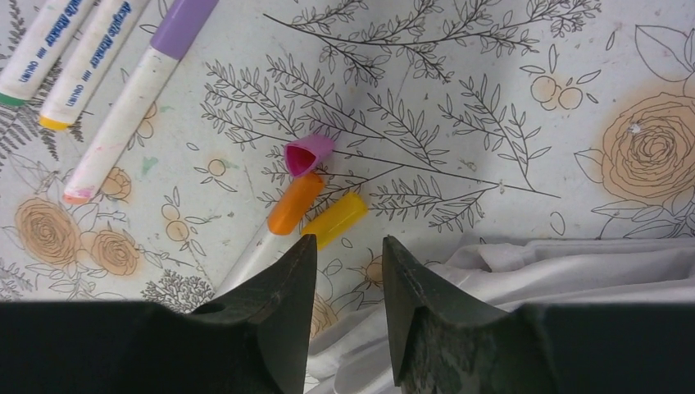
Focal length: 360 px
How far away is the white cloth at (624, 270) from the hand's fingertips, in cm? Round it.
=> ~11 centimeters
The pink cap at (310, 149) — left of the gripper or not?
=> Yes
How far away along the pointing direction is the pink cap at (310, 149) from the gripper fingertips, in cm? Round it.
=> ~1 centimeter
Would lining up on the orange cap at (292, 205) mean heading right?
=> No
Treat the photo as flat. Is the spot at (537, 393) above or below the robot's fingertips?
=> Below
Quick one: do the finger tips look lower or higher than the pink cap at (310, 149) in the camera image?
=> Lower
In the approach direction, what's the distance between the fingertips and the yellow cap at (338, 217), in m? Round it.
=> ~0.01 meters
